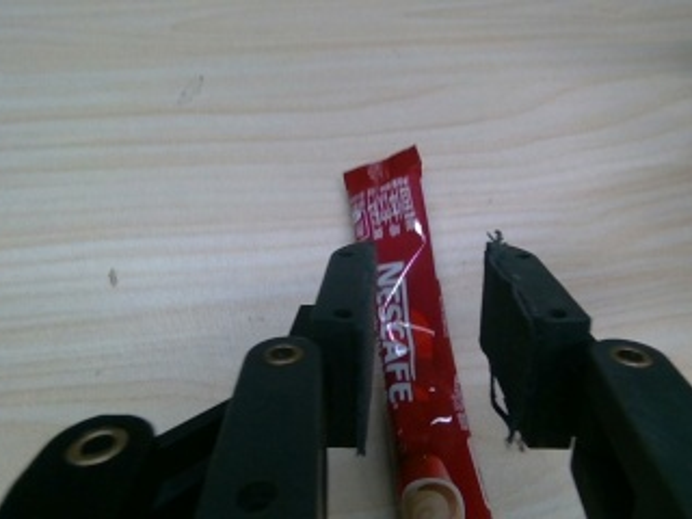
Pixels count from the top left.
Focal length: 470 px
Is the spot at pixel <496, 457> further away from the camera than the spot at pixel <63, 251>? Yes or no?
no

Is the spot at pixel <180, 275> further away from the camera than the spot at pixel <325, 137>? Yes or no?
no

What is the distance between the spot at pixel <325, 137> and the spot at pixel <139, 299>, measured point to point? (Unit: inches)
3.3

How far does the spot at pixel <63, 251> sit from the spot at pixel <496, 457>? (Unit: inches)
5.5

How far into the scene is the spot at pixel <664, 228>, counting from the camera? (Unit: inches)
6.1

